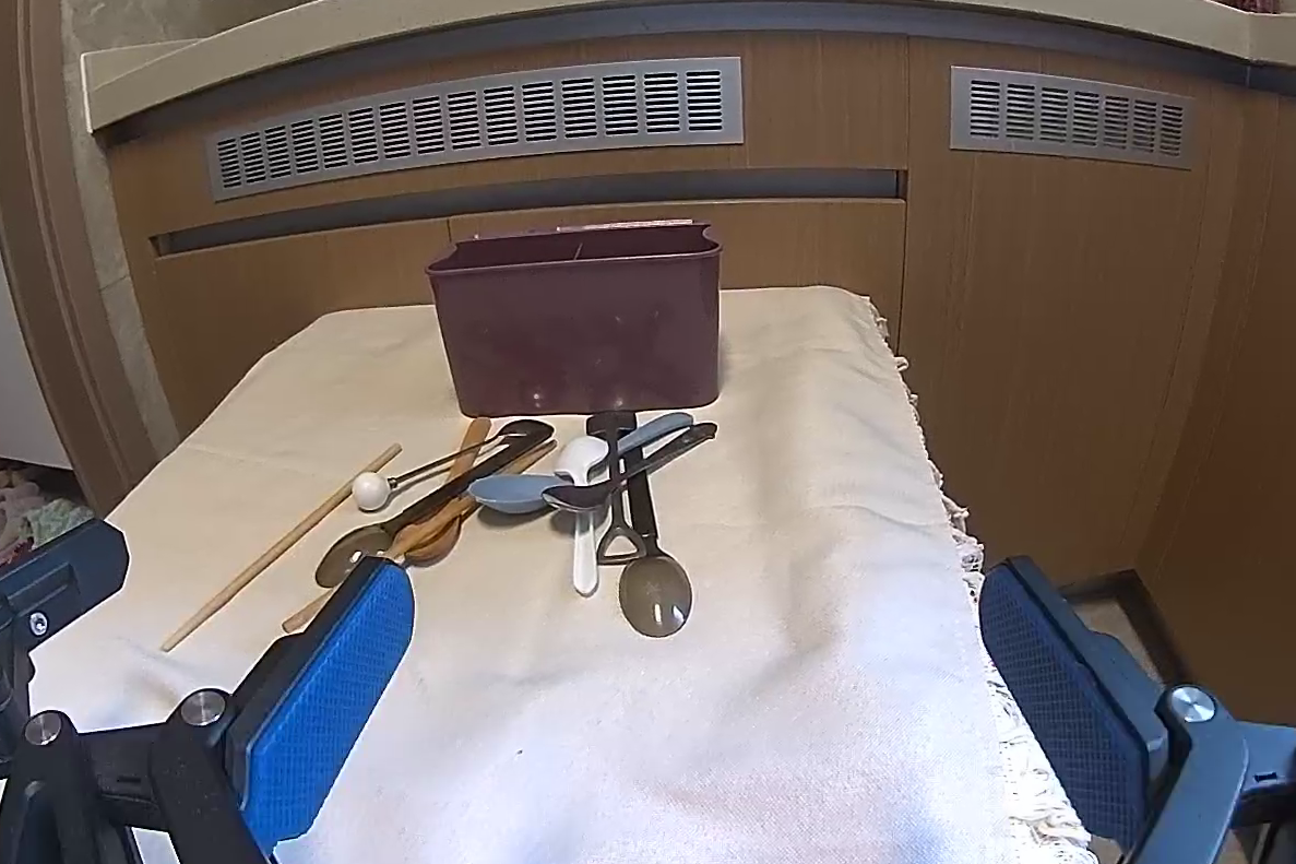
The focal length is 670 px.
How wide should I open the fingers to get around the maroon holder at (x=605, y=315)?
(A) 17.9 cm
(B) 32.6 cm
A

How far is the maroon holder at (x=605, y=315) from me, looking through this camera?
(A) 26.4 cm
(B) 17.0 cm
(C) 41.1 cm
C

